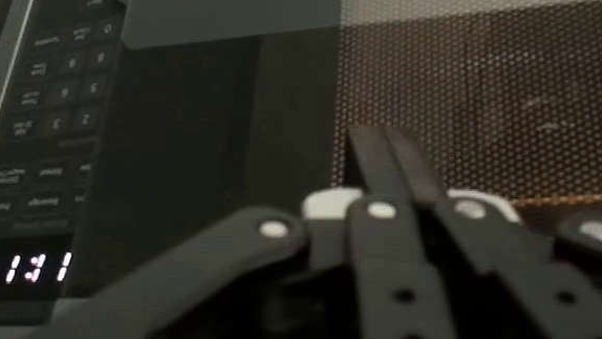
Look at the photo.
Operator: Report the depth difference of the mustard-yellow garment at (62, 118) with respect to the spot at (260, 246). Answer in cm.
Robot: not visible
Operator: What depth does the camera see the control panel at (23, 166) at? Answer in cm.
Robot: 32.3 cm
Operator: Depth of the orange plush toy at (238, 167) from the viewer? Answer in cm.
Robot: no orange plush toy in view
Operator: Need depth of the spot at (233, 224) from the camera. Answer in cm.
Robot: 12.3 cm
